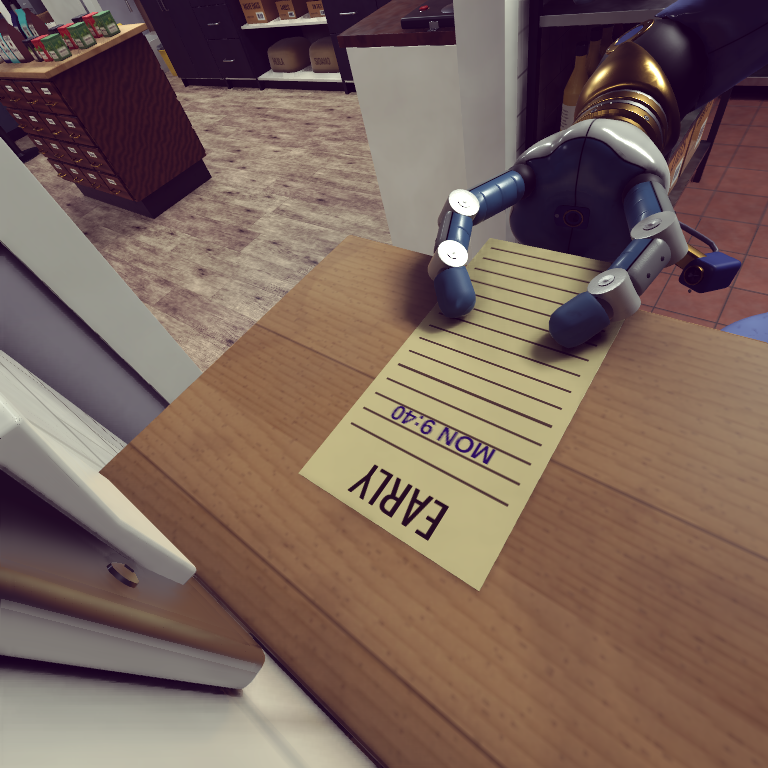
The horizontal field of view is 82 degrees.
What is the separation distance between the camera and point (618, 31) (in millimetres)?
1346

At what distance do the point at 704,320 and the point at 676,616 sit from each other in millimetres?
1794

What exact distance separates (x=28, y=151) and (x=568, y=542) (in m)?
6.353

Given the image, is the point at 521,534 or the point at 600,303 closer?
the point at 521,534

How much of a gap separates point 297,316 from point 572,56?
170.1cm

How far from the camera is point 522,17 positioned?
1.123 m

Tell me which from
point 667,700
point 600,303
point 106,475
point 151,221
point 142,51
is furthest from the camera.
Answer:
point 151,221

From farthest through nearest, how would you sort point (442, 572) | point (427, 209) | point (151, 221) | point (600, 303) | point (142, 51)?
1. point (151, 221)
2. point (142, 51)
3. point (427, 209)
4. point (600, 303)
5. point (442, 572)

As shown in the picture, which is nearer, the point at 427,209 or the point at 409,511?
the point at 409,511

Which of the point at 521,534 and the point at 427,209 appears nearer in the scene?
the point at 521,534

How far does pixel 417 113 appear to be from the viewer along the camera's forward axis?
153.0 cm

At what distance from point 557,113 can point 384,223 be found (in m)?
1.051

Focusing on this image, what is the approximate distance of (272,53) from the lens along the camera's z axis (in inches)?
155.59

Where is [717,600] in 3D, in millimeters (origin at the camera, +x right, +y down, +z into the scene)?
(98, 64, 130)

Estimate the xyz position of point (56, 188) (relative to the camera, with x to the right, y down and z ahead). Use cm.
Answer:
(-282.5, -168.7, 380.8)

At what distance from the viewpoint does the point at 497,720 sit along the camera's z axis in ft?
0.407

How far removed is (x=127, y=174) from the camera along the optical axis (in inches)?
109.05

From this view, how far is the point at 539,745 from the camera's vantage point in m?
0.119

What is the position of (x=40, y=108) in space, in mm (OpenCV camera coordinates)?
(-2077, -1665, 2668)

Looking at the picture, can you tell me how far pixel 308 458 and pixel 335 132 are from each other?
359.7 centimetres

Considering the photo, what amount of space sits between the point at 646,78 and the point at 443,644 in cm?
33.0

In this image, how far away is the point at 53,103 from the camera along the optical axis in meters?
2.449

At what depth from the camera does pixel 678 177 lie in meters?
1.784
